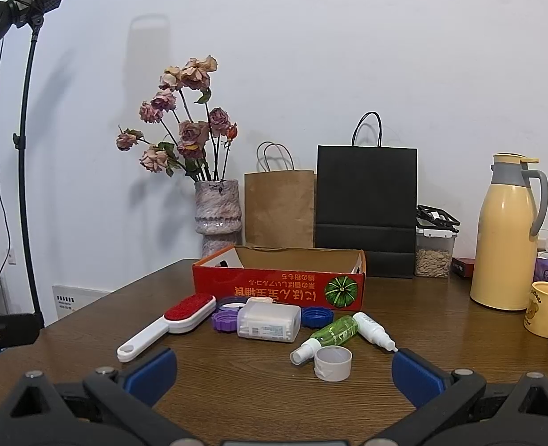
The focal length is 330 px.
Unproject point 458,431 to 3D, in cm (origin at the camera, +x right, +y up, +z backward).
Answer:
(3.8, -4.1, -4.9)

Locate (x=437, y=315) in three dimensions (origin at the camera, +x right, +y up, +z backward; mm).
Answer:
(299, -161, -533)

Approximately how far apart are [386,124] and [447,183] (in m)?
0.241

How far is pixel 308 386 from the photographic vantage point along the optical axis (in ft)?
1.112

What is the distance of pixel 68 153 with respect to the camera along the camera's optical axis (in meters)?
1.159

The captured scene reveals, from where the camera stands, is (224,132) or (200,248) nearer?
(224,132)

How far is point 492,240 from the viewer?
550 mm

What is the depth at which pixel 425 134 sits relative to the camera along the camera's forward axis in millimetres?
846

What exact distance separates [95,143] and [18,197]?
62.1cm

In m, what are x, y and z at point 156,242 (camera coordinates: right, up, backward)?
(-0.409, -0.058, -1.096)

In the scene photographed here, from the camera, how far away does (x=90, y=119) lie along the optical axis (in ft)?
3.657

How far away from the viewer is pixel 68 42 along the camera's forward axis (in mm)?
1114

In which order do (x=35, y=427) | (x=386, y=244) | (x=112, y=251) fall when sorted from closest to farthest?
(x=35, y=427) → (x=386, y=244) → (x=112, y=251)

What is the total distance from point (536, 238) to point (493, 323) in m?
0.204

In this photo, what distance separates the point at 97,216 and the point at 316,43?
981 millimetres

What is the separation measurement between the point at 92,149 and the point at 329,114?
88.4 centimetres

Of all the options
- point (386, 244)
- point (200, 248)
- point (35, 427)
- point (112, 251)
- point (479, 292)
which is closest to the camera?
point (35, 427)

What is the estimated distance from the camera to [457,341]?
42.6 centimetres

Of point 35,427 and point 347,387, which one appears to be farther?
point 347,387

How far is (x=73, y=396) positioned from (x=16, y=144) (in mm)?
1072

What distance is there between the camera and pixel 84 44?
1093 mm

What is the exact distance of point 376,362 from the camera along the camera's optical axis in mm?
387

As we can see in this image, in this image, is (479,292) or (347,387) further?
(479,292)
